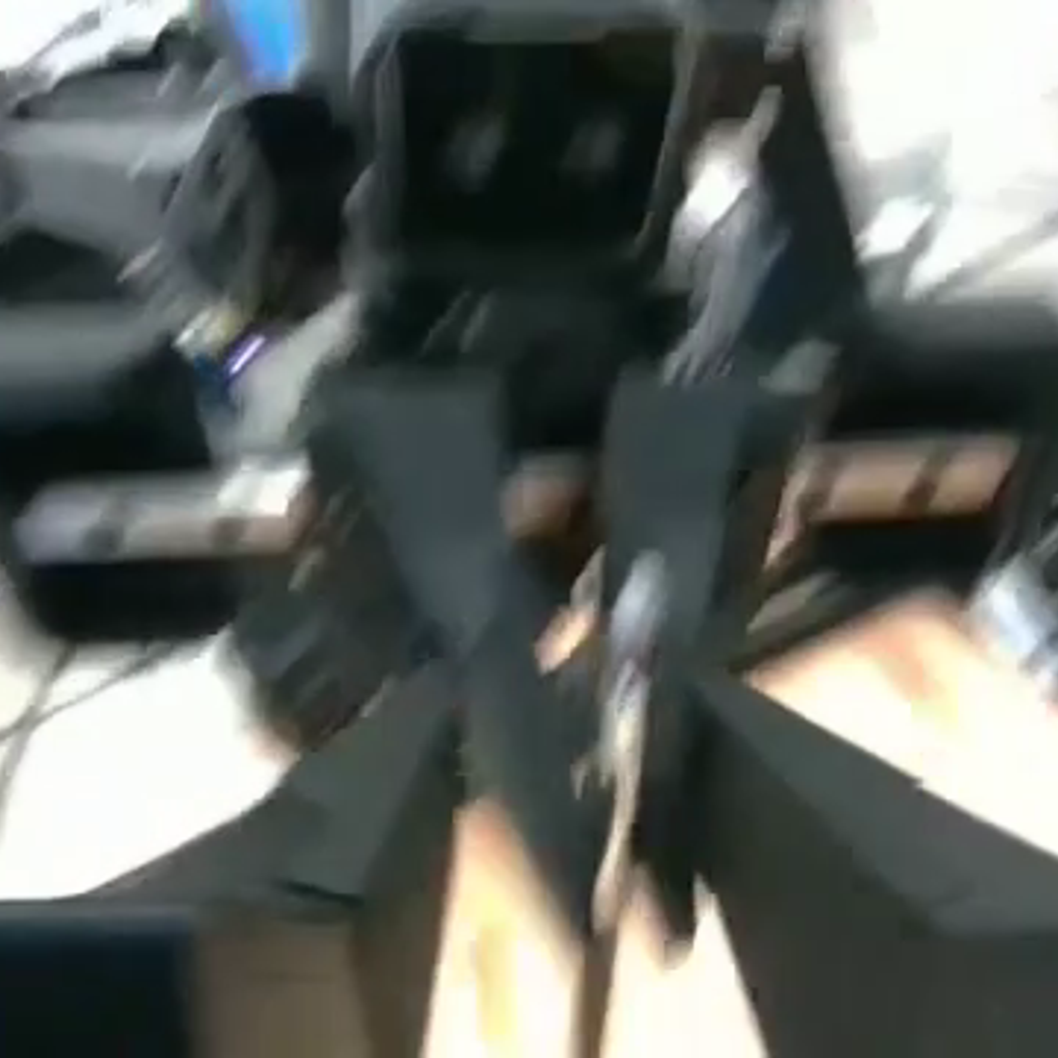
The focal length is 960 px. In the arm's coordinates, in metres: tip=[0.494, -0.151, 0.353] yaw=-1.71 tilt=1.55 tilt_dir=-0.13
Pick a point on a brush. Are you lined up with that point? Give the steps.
Brush: at (624, 662)
Where the gripper would land, going straight down: (612, 798)
Offset right in the image ≈ 0.007 m
Offset up in the image ≈ 0.018 m
Image right, in the arm's axes = (cos(yaw), sin(yaw)) = (cos(-1.71), sin(-1.71)) = (-0.139, -0.990)
Image up, in the arm's axes = (-sin(yaw), cos(yaw)) = (0.990, -0.139)
Move = offset right * image right + offset up * image up = 0.007 * (-0.139, -0.990) + 0.018 * (0.990, -0.139) = (0.017, -0.009) m
Target = tip + move = (0.494, -0.151) + (0.017, -0.009) = (0.511, -0.160) m
Length of the move = sqrt(0.017^2 + (-0.009)^2) = 0.019 m
Lined up (within 0.02 m)? 0.019 < 0.02, so yes
